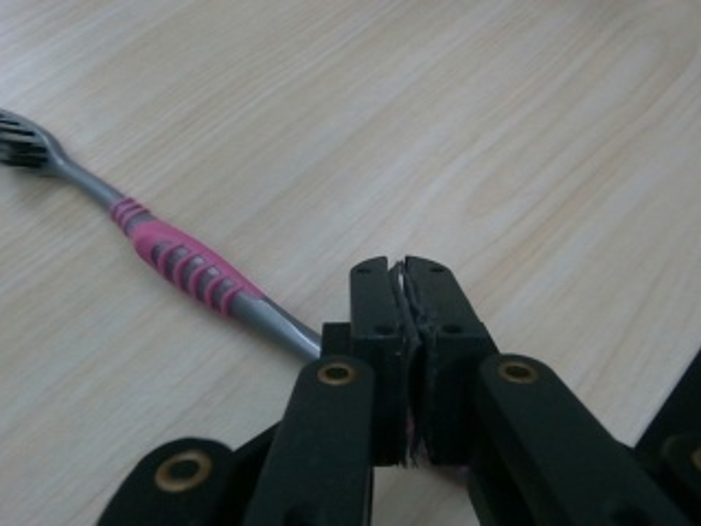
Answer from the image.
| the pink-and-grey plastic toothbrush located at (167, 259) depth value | 12.0 cm |
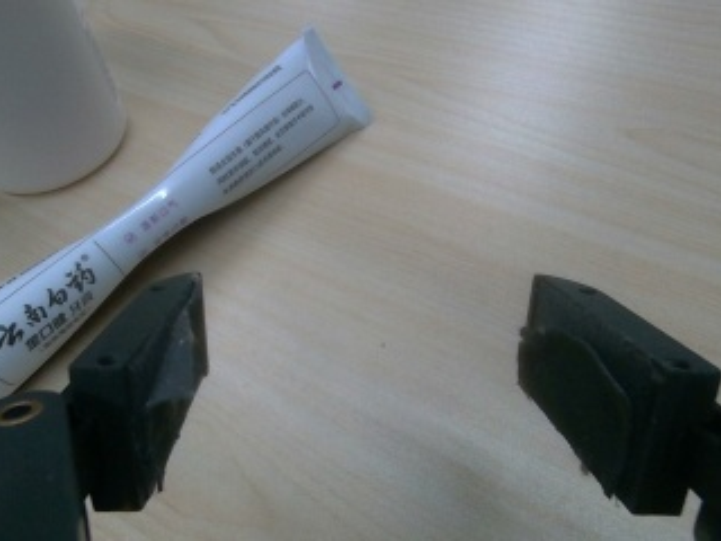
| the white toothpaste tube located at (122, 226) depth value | 14.4 cm |
